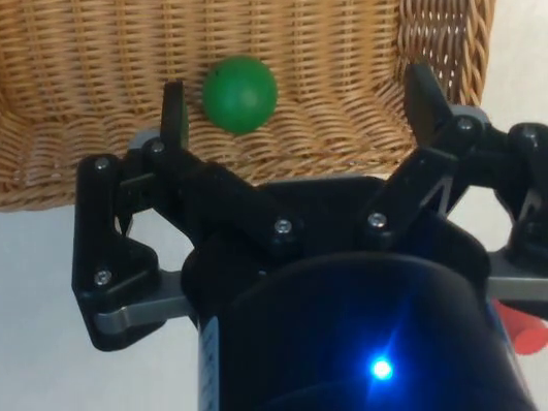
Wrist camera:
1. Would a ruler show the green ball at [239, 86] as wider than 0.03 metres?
yes
